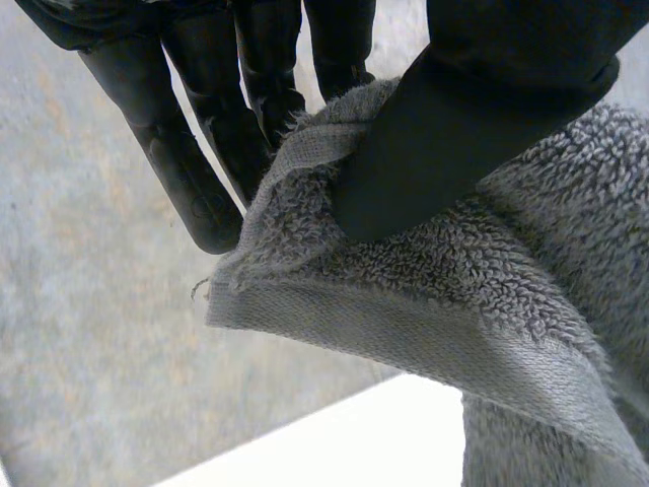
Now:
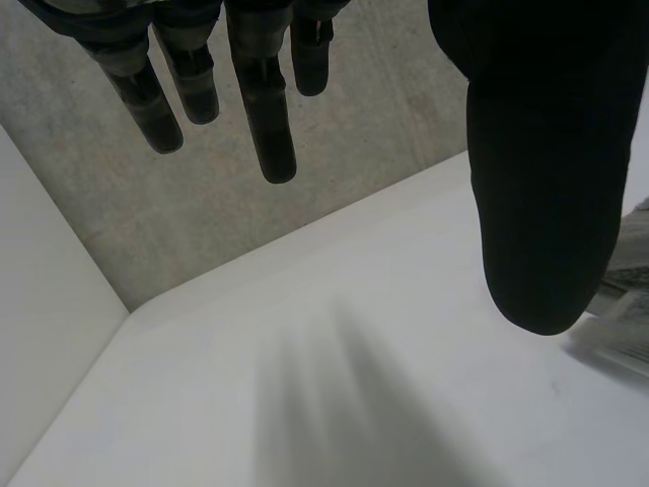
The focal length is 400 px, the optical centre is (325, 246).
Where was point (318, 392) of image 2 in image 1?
out of view
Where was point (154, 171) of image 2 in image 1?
[105, 377]
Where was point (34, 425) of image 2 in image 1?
out of view
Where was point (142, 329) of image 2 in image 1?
out of view
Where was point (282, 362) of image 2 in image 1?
out of view
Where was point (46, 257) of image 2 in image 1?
out of view
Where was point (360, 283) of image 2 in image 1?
out of view
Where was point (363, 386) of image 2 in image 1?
out of view
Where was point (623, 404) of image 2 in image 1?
out of view
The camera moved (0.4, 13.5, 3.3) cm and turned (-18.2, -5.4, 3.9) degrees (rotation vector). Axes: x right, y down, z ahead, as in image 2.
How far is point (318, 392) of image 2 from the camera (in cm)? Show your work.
Same point in image 1: out of view, so can't triangulate
Estimated depth ≈ 27.9 cm
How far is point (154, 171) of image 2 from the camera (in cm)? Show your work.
Same point in image 1: (105, 377)
Lens distortion: small
Without the rotation = (105, 377) rotated by (18.2, 5.4, -3.9) degrees = (166, 255)
Shift in y = 255 − 171 = 84 px
Pixels from centre = 255 − 246 = 9 px
Depth = (focal length × move down − pixels from centre × move ahead) ÷ shift = (400 × 13.5 − 9 × 3.3) ÷ 84 = (5400 − 29.7) ÷ 84 = 5370.3 ÷ 84 = 63.9 cm
